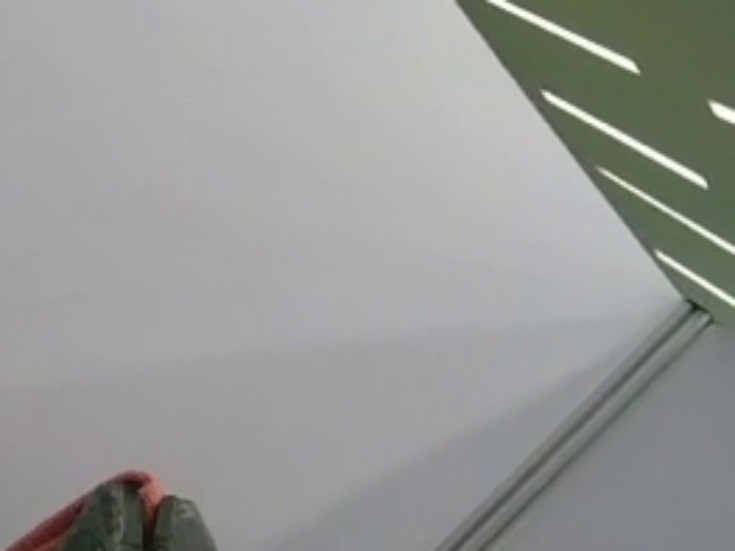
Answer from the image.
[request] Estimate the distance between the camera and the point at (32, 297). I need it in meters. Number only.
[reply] 0.752
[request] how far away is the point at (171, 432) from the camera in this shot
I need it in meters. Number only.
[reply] 0.892
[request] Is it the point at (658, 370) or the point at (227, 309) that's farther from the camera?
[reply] point at (658, 370)
